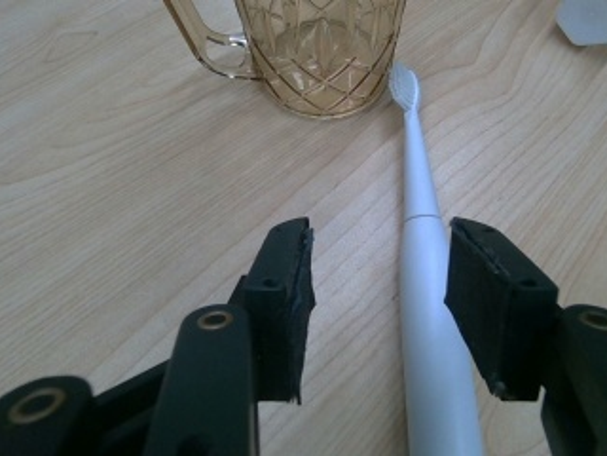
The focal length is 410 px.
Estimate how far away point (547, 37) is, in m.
0.231
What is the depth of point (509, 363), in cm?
7.6
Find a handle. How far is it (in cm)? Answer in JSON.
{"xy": [196, 33], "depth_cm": 18.9}
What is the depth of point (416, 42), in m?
0.228
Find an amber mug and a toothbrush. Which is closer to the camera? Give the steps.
Amber mug: at (319, 42), depth ≈ 16.7 cm
Toothbrush: at (439, 380), depth ≈ 14.4 cm
Compare the depths: 14.4 < 16.7
Closer: toothbrush
